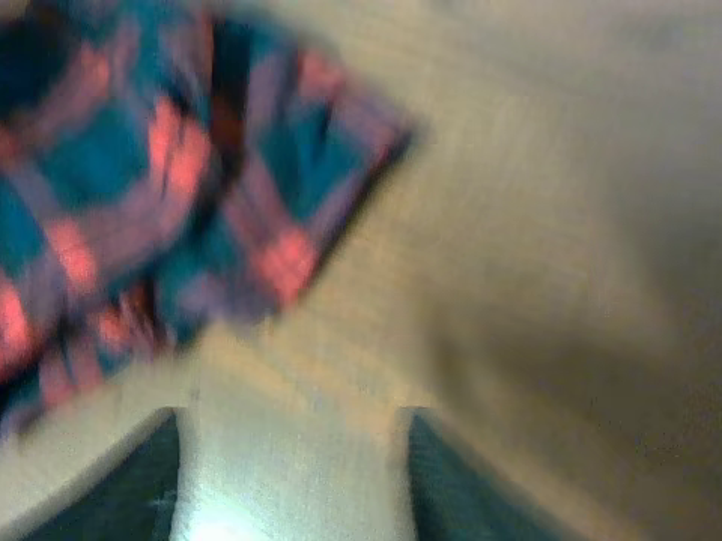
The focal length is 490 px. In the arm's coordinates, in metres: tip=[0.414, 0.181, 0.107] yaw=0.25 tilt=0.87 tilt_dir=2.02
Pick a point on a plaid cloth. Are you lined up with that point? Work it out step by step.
Plaid cloth: pixel (95, 175)
Going straight down, the gripper lands at: (358, 468)
Offset right in the picture: about -0.106 m
Offset up in the picture: about 0.120 m
Picture right, in the arm's axes = (cos(yaw), sin(yaw)) = (cos(0.25), sin(0.25)) = (0.969, 0.247)
Picture up, in the arm's axes = (-sin(yaw), cos(yaw)) = (-0.247, 0.969)
Move = offset right * picture right + offset up * picture up = -0.106 * (0.969, 0.247) + 0.120 * (-0.247, 0.969) = (-0.132, 0.090) m
New position = tip + move = (0.414, 0.181) + (-0.132, 0.090) = (0.282, 0.271) m
Distance to move = sqrt((-0.132)^2 + 0.090^2) = 0.160 m
Lined up (within 0.02 m)? 0.160 >= 0.02, so no
